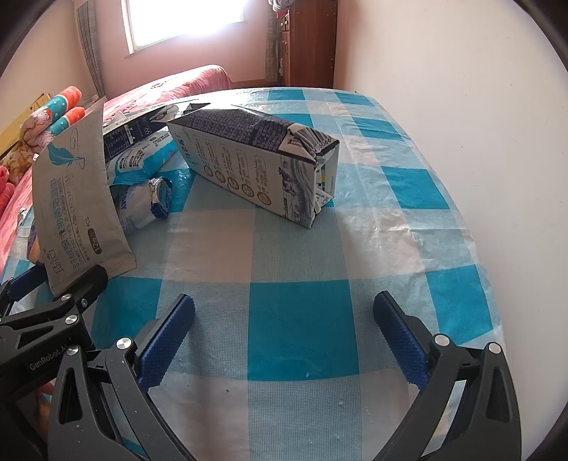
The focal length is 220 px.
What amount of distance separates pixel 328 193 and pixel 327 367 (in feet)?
0.368

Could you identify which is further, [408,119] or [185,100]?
[408,119]

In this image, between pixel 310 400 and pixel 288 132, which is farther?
pixel 288 132

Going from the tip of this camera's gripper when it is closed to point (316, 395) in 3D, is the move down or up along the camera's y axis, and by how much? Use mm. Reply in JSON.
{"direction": "down", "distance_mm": 47}

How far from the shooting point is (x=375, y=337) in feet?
0.350

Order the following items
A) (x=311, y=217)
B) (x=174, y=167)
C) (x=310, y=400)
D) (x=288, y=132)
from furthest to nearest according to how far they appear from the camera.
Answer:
(x=174, y=167), (x=311, y=217), (x=288, y=132), (x=310, y=400)

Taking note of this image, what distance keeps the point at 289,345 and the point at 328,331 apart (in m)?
0.022

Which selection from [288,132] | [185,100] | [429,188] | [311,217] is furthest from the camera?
[185,100]

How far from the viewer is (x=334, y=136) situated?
215mm

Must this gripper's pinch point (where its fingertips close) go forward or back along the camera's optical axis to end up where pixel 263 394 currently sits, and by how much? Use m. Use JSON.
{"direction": "back", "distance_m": 0.038}

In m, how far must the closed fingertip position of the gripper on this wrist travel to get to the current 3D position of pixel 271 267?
0.019

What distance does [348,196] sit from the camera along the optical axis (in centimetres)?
16.5

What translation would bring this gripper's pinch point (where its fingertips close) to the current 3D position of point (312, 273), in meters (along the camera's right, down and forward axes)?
(0.015, -0.013, 0.001)

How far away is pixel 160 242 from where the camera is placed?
144 mm

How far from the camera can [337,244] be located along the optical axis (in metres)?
0.141

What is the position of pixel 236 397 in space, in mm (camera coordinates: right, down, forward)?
(-26, 86, 90)

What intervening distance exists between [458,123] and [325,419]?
57.5 cm

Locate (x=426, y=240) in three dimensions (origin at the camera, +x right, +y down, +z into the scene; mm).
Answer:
(106, 4, 141)

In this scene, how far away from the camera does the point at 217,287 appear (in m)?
0.126

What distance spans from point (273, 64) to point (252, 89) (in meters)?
2.259

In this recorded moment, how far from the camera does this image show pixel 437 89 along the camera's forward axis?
365mm

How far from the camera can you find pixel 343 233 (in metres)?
0.146

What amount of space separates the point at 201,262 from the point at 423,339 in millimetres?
131

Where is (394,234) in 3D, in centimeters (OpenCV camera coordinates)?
(7.8, 0.0, 14.5)

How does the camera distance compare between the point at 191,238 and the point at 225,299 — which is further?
the point at 191,238

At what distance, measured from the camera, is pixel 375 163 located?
7.46 inches

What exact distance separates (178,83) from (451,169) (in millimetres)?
1132
